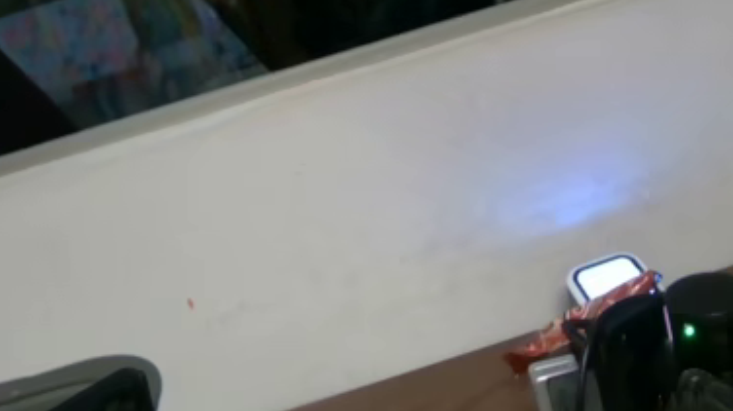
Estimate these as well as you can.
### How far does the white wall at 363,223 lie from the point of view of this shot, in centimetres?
69.8

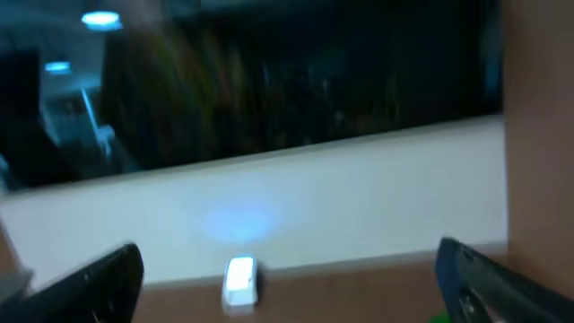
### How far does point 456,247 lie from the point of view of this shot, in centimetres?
8.5

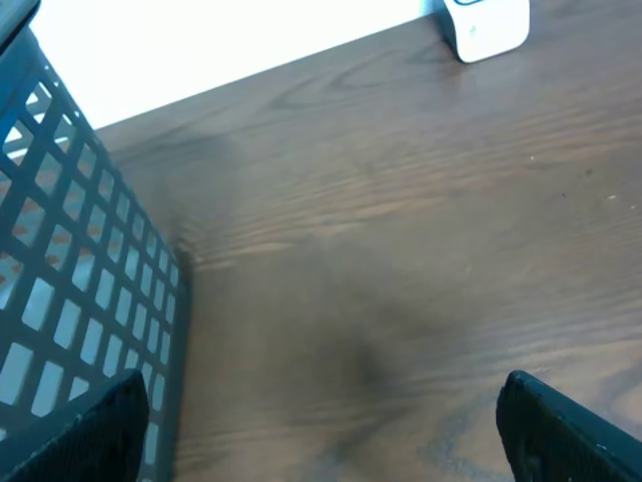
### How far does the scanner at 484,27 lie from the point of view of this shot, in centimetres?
50.6

